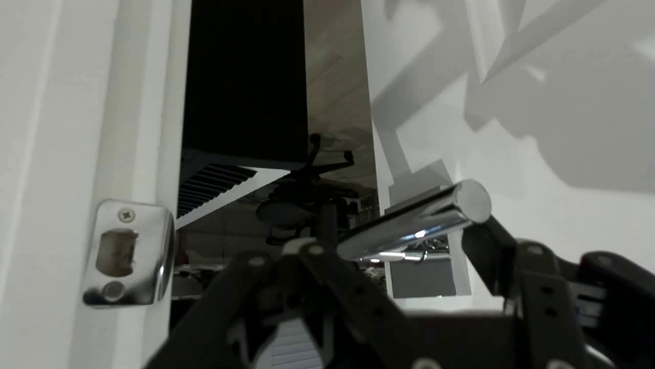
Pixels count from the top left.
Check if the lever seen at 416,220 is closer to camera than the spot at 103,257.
yes
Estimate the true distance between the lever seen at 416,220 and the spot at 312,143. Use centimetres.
around 292.4 centimeters
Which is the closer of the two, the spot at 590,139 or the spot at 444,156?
the spot at 590,139
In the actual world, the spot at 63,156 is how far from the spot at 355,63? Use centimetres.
around 201.2 centimeters
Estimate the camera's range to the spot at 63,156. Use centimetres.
around 19.7 centimeters
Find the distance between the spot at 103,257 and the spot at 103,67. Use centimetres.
around 10.9 centimeters
